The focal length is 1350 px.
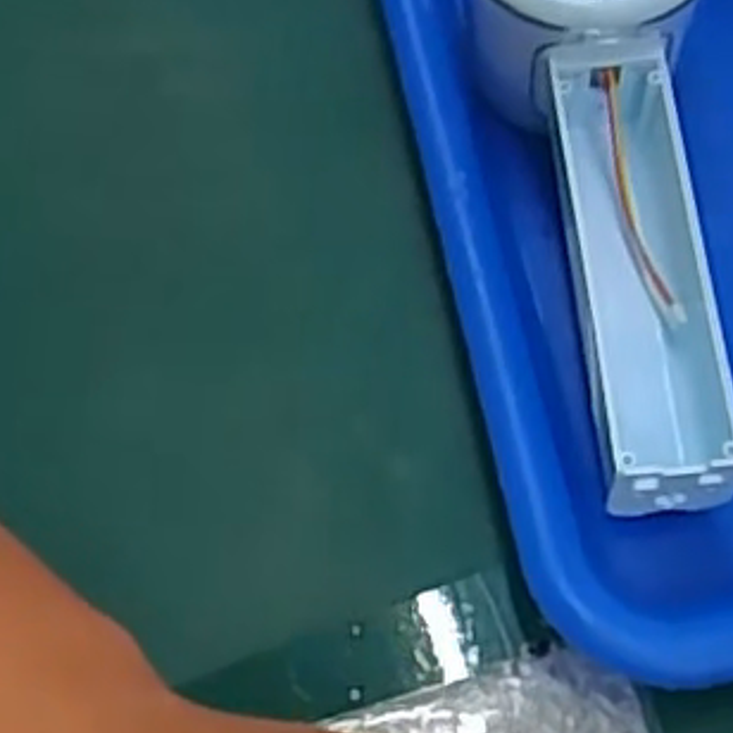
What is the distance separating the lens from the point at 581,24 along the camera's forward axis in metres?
0.282

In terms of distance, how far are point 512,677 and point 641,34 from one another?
0.455ft

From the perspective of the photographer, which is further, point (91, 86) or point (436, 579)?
point (91, 86)

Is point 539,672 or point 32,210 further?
point 32,210

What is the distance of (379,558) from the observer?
0.994ft

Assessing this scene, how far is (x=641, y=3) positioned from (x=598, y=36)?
1.2 cm

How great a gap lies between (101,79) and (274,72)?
0.047 meters

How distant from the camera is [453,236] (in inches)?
11.73

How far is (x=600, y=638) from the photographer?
0.876ft

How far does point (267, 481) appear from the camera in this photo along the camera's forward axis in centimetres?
31.4

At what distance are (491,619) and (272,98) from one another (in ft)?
0.473

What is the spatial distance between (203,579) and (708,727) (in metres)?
0.110

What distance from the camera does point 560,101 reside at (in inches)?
11.86

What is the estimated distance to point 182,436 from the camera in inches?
12.58

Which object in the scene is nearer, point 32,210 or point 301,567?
point 301,567

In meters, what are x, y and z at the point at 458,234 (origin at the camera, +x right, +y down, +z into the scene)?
(0.020, -0.029, 0.298)

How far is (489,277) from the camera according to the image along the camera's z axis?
29.7 cm

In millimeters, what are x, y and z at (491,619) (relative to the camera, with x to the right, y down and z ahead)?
(26, 53, 294)

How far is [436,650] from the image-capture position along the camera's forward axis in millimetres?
293

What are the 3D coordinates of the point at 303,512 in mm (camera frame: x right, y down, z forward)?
(-14, 32, 309)

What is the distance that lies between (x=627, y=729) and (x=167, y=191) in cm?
16.8
